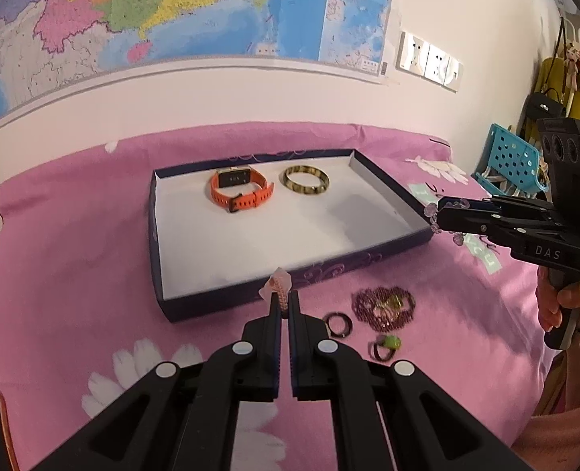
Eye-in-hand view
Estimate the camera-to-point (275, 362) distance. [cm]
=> ~7.6 centimetres
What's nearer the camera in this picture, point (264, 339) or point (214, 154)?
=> point (264, 339)
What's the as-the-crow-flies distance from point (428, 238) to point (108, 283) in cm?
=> ~34.5 centimetres
